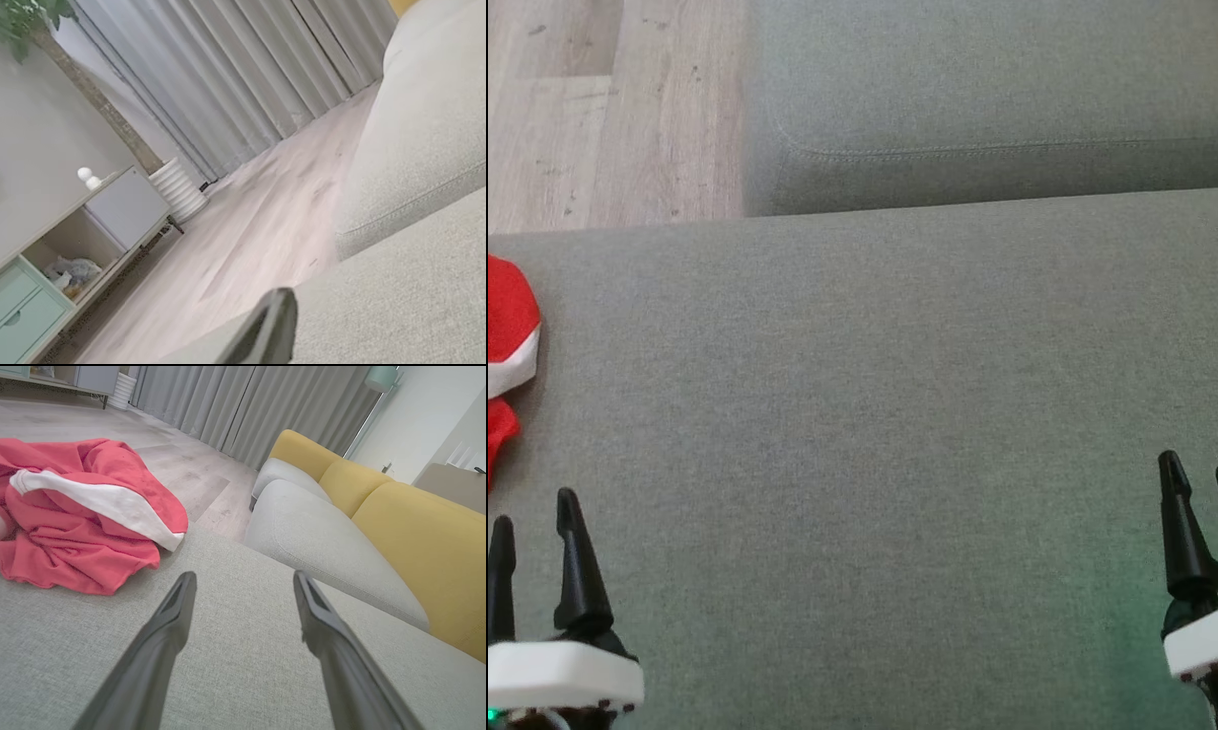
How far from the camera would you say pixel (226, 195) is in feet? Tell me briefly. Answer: 11.5 ft from the camera.
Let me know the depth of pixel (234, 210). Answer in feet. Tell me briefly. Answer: I'd estimate 9.8 ft.
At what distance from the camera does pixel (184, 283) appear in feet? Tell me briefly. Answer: About 7.8 ft from the camera.
